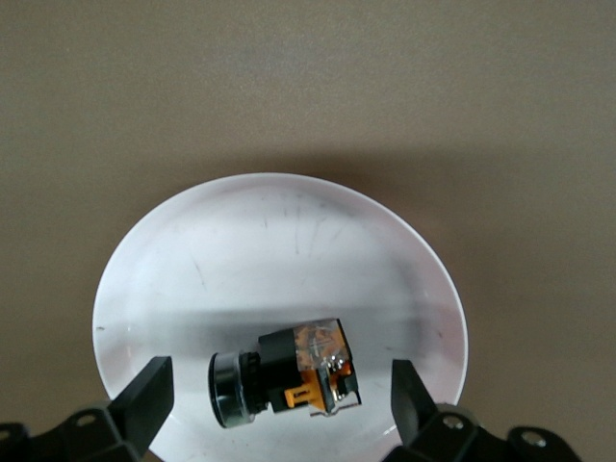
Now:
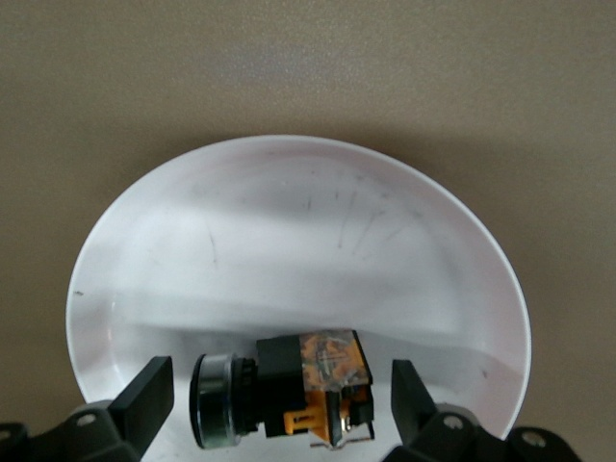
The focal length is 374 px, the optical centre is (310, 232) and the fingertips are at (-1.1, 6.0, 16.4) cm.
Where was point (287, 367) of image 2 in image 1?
[284, 355]
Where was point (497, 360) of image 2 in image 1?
[445, 321]
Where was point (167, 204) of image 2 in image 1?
[157, 245]
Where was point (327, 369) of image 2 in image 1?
[316, 352]
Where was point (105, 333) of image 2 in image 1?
[125, 353]
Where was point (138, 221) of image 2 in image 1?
[136, 264]
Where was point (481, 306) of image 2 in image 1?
[420, 278]
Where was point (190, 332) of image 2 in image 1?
[195, 341]
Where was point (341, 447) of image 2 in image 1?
[335, 413]
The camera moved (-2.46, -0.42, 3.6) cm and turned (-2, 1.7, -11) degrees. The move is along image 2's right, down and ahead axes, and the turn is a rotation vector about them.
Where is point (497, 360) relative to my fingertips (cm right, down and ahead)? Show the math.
Same point in image 1: (445, 321)
Lens distortion: small
With the camera's turn undone = (445, 321) rotated by (2, -1.7, 11) degrees = (414, 329)
Disparity in x = 414 − 497 = -83 px
Pixels from centre = 414 − 310 = 104 px
Depth = (focal length × move right − pixels from centre × move ahead) ÷ disparity = (374 × (-2.46) − 104 × 3.6) ÷ (-83) = (-920.04 − 374.4) ÷ (-83) = -1294.44 ÷ (-83) = 15.6 cm
Right of the camera = (x − centre x) × depth ÷ focal length = (497 − 310) × 15.6 ÷ 374 = 7.8 cm
Down from the camera = (y − centre y) × depth ÷ focal length = (360 − 232) × 15.6 ÷ 374 = 5.3 cm
Offset = (right, down, depth) − fingertips = (7.8, 5.3, 15.6) − (-1.1, 6.0, 16.4) = (8.9, -0.7, -0.8) cm
Between the fingers? no
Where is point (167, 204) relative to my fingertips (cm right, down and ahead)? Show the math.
Same point in image 1: (157, 245)
Lens distortion: small
With the camera's turn undone = (157, 245) rotated by (2, -1.7, 11) degrees = (145, 201)
Disparity in x = 145 − 167 = -22 px
Pixels from centre = 145 − 310 = -165 px
Depth = (focal length × move right − pixels from centre × move ahead) ÷ disparity = (374 × (-2.46) − (-165) × 3.6) ÷ (-22) = (-920.04 − (-594)) ÷ (-22) = -326.04 ÷ (-22) = 14.8 cm
Right of the camera = (x − centre x) × depth ÷ focal length = (167 − 310) × 14.8 ÷ 374 = -5.7 cm
Down from the camera = (y − centre y) × depth ÷ focal length = (204 − 232) × 14.8 ÷ 374 = -1.1 cm
Offset = (right, down, depth) − fingertips = (-5.7, -1.1, 14.8) − (-1.1, 6.0, 16.4) = (-4.6, -7.1, -1.6) cm
Between the fingers? no
